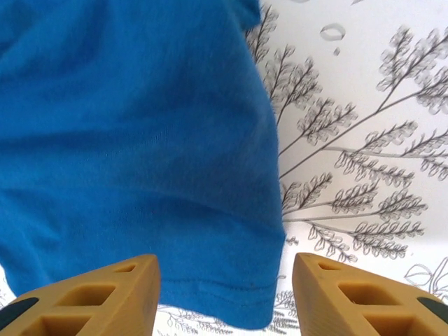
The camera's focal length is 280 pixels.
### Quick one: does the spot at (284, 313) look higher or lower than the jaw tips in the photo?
lower

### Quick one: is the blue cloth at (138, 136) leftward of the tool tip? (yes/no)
yes

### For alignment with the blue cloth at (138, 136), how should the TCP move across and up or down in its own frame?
left 1.3 inches, then up 1.4 inches

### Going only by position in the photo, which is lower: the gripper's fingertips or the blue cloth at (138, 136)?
the gripper's fingertips

